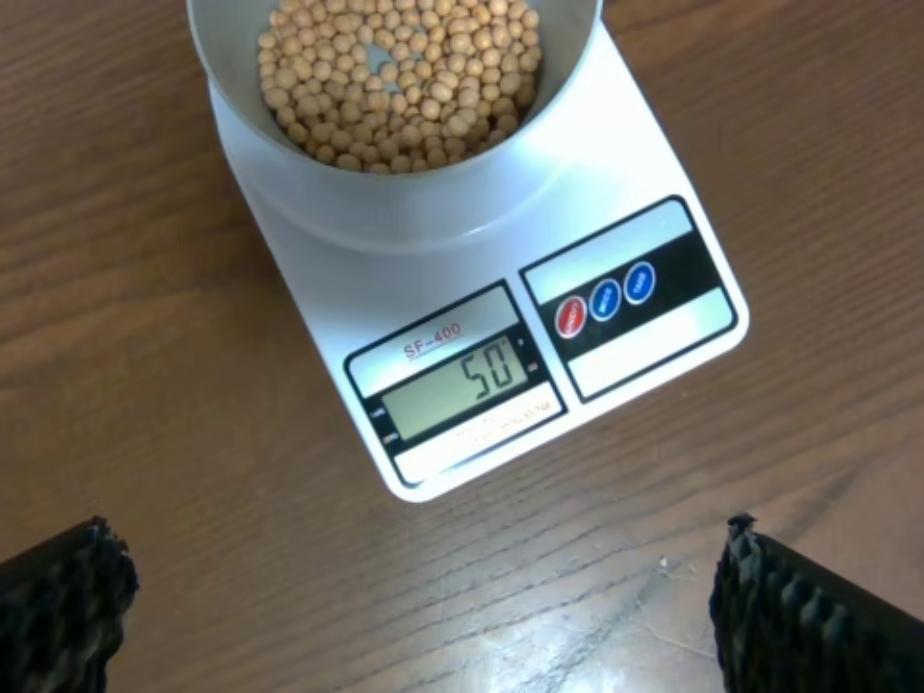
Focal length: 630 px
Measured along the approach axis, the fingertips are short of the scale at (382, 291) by 5.7 in.
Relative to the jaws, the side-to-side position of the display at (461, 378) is 0.5 in to the right.
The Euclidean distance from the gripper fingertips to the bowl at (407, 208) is 5.4 in.
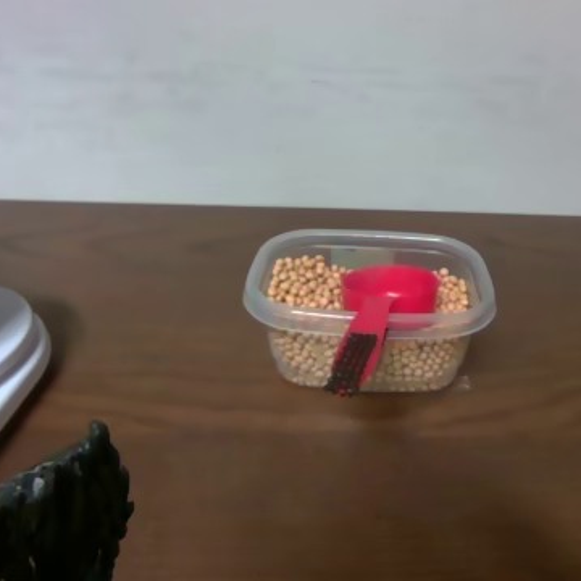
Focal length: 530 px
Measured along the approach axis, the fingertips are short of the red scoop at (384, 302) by 8.3 in.
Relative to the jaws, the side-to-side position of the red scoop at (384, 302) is 0.3 in to the right.
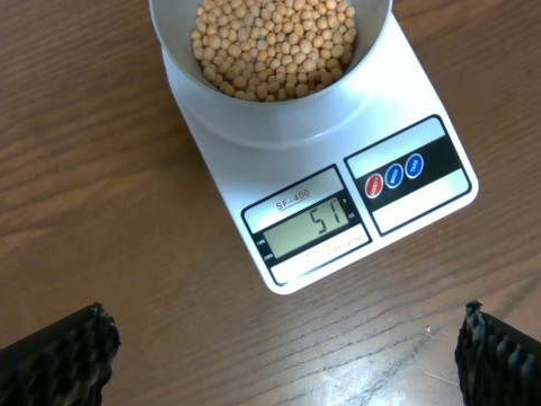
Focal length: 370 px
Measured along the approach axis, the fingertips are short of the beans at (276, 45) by 6.2 in.
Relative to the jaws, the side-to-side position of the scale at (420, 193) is 3.3 in to the right.
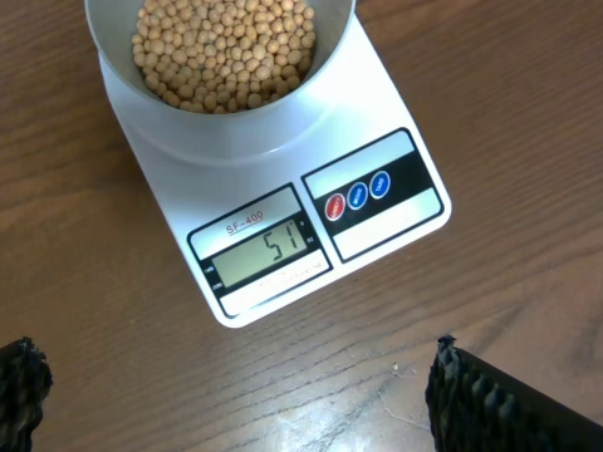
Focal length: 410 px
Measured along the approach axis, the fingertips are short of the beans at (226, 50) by 6.2 in.
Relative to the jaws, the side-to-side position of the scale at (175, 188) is 1.4 in to the left.
